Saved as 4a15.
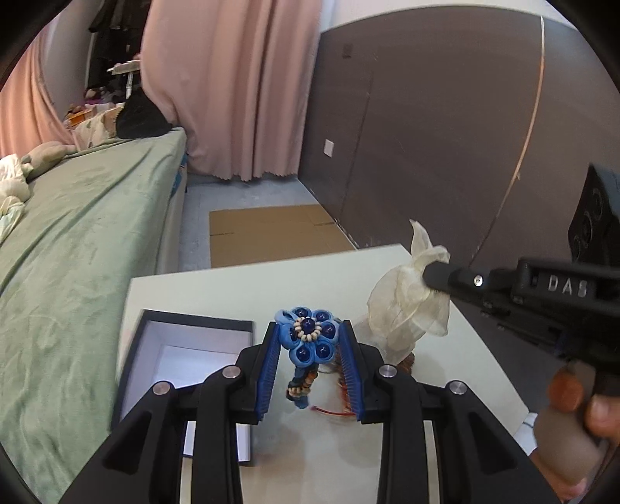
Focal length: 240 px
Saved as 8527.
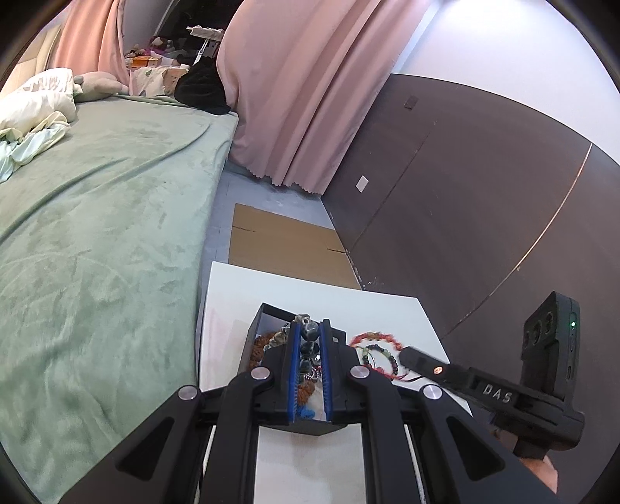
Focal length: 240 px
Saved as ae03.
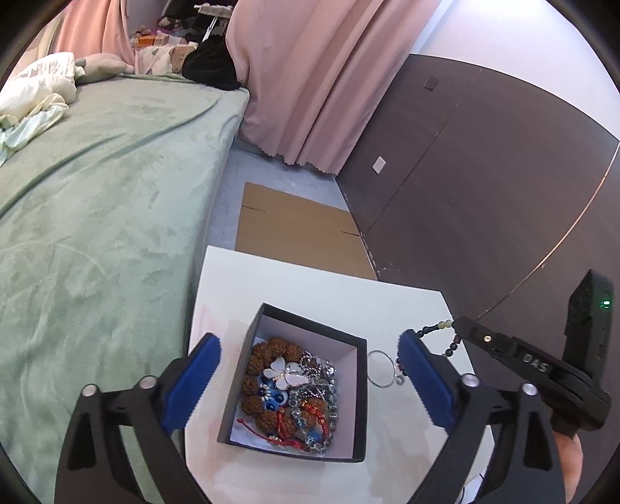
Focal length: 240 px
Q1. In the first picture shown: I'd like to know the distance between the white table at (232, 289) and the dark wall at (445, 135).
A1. 29.7 in

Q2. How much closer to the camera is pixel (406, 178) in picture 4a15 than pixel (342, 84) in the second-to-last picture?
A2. 15.9 in

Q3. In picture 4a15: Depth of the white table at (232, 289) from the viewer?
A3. 11.4 in

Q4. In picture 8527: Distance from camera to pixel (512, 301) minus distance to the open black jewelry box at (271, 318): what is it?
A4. 10.9 in

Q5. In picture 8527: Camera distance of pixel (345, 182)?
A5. 63.1 in

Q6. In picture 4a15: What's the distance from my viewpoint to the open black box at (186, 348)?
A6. 8.4 in

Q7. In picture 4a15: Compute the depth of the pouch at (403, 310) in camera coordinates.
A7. 5.7 in

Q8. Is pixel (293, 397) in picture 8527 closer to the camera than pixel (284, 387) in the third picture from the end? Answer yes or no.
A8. yes

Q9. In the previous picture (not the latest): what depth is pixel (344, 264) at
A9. 53.5 in

